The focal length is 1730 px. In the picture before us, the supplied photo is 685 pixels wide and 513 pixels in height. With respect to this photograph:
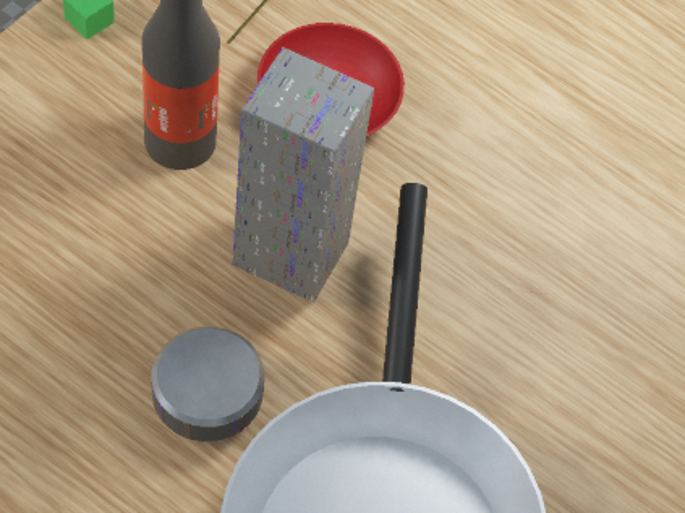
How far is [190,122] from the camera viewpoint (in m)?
1.401

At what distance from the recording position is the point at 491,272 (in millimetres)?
1432

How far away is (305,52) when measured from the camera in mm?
1516

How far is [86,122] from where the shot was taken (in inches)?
58.08

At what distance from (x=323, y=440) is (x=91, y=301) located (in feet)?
0.717

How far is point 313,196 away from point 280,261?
112 millimetres

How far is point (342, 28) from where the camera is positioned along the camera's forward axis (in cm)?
151.3

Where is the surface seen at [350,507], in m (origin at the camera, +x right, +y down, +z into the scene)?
(0.006, 0.189, 1.312)

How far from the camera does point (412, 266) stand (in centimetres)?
135.7

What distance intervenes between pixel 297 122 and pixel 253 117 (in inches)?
1.22

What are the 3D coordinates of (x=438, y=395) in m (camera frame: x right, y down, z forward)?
(0.073, 0.106, 1.320)

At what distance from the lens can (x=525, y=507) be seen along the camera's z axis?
4.241ft

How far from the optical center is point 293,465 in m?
1.325

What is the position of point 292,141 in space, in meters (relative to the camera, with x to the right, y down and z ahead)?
(-0.035, -0.081, 1.232)

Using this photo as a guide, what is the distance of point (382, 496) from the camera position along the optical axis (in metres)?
1.319
